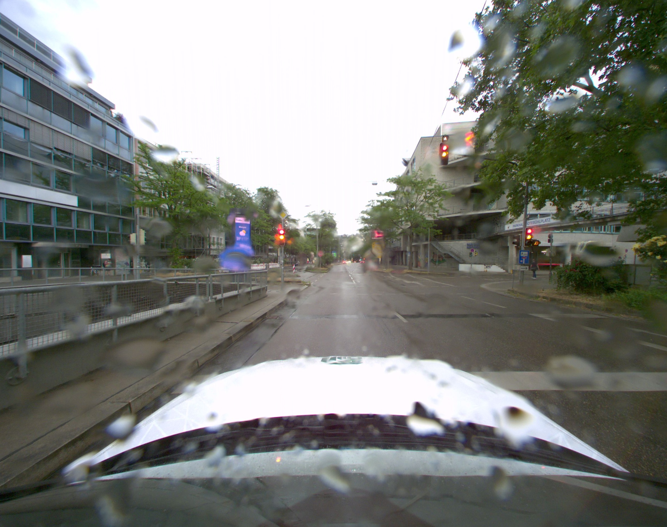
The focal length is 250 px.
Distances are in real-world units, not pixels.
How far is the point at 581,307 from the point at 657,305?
180 cm

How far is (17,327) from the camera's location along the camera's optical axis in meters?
2.45

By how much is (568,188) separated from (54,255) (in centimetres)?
3890

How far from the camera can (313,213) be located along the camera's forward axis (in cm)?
4754

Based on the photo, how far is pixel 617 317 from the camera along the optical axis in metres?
6.80

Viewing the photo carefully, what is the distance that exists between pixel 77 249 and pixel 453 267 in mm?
46852

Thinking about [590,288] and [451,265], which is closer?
[590,288]

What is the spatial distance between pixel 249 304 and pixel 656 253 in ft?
39.8

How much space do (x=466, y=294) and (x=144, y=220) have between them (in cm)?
3564

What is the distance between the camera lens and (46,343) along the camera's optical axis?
9475 millimetres

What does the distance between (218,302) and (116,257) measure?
28.9 m

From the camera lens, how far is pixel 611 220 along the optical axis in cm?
1758

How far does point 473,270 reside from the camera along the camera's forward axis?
35.9m

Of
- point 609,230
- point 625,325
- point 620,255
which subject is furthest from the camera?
point 609,230

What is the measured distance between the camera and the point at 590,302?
327 inches

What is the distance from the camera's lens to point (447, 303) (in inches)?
368

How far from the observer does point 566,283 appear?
10.2 m

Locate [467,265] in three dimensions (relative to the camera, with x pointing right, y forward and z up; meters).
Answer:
(19.11, 36.85, -0.54)

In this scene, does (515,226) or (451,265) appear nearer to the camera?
(515,226)

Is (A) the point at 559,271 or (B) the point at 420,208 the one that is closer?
(A) the point at 559,271

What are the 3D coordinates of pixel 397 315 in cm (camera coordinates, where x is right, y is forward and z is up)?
(174, 732, -154)

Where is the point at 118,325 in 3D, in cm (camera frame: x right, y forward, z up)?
(-312, 355, -89)

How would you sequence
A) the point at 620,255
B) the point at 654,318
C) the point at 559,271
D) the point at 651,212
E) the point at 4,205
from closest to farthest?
the point at 654,318 → the point at 620,255 → the point at 559,271 → the point at 651,212 → the point at 4,205
